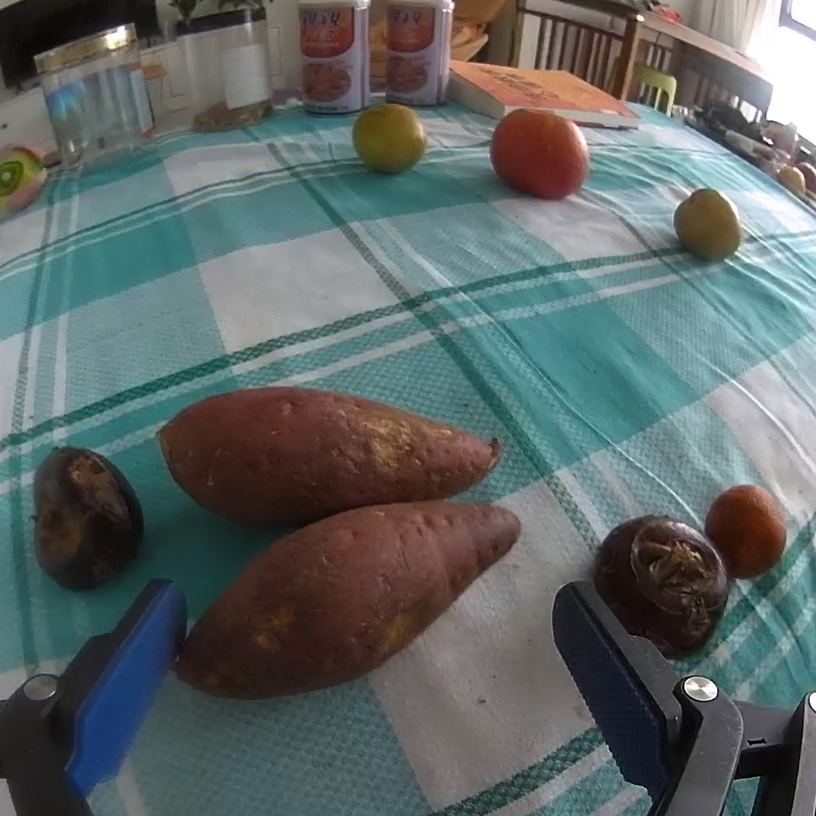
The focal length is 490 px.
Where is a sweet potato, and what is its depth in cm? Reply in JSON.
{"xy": [348, 589], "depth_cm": 9.8}
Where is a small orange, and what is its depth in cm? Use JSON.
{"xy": [742, 524], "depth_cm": 12.2}
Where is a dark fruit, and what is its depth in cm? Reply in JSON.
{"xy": [86, 506], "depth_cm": 12.1}
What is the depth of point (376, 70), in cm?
39.4
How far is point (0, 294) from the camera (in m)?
0.229
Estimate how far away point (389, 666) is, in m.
0.123
